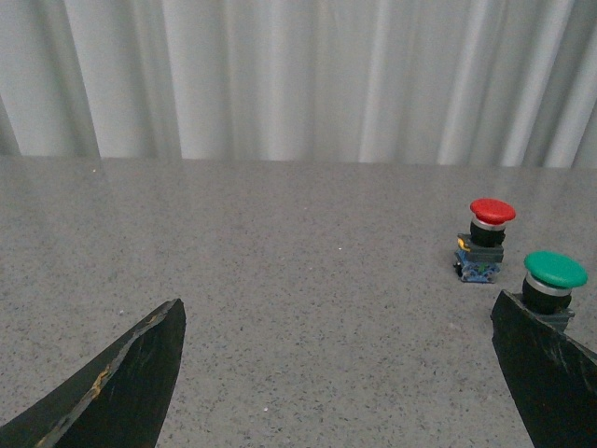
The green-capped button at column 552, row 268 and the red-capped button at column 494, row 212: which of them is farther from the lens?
The red-capped button
